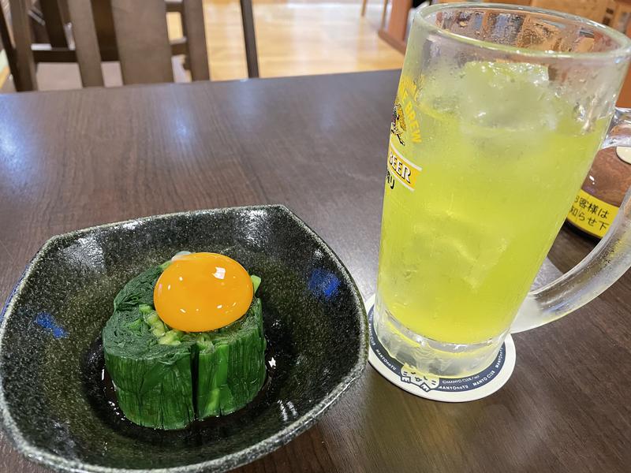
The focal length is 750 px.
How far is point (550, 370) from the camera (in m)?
0.358
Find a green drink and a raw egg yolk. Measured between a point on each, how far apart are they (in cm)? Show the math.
Green drink: at (477, 196), depth: about 30.6 cm
Raw egg yolk: at (202, 292), depth: about 32.8 cm
Difference across the image: about 12.3 cm
Depth difference = 32.8 - 30.6 = 2.2 cm
Distance = sqrt(difference across the image^2 + depth difference^2) = sqrt(12.3^2 + 2.2^2) = 12.5 cm
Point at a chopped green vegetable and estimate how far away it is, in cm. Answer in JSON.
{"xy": [180, 361], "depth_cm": 31.5}
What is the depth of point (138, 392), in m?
0.315
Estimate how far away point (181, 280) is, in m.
0.333
